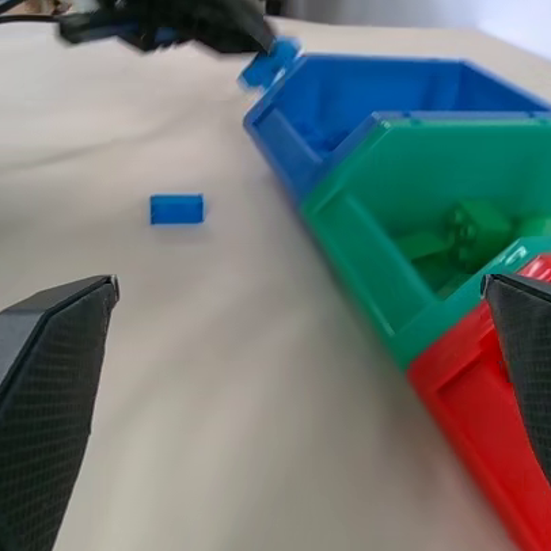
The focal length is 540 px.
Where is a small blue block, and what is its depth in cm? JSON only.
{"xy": [168, 208], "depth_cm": 30.9}
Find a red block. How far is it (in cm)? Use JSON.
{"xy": [458, 377], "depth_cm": 19.3}
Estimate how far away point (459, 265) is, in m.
0.296
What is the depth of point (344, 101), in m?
0.386
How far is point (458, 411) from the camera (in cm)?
19.0
